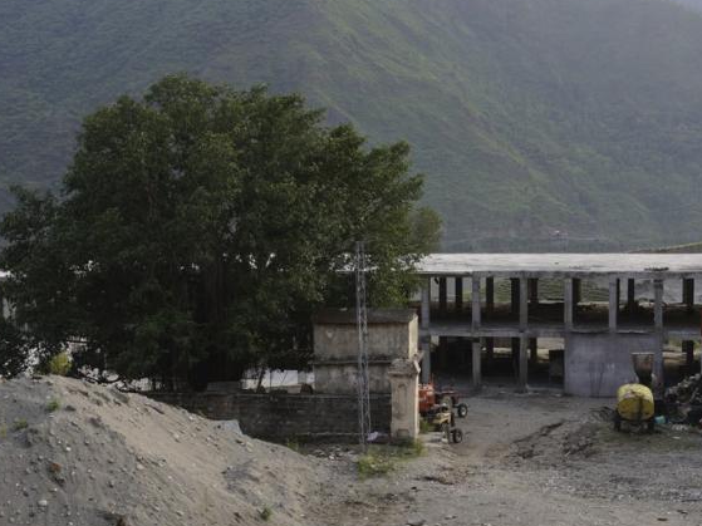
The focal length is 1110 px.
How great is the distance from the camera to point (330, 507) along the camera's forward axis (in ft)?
70.9

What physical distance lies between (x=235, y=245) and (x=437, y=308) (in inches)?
716

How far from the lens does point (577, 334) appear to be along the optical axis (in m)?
41.5

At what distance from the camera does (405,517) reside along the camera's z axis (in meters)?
20.6

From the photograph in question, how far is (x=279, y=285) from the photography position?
30.0 meters

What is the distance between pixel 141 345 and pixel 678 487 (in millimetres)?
13650

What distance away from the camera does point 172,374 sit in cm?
3139

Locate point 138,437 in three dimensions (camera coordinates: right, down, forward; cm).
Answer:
(-403, 331, 2104)

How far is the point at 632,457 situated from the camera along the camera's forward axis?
27640 millimetres

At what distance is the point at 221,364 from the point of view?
107ft

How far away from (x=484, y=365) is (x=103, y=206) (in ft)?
71.0

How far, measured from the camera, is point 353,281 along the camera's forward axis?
3319cm

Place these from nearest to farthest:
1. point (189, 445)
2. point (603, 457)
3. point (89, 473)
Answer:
point (89, 473) < point (189, 445) < point (603, 457)

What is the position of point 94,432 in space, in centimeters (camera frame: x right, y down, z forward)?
(-464, 307, 2005)

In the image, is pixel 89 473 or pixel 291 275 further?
pixel 291 275

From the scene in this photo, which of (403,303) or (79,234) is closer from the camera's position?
(79,234)

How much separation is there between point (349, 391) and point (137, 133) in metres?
9.04

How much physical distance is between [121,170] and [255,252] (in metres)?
4.28

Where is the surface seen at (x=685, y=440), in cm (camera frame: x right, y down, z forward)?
(885, 470, 2959)

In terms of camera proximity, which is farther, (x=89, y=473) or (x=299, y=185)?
(x=299, y=185)

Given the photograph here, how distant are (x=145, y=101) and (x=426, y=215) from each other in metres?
29.5

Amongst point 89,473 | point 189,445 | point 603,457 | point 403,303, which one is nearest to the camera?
point 89,473

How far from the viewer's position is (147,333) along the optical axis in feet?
93.7
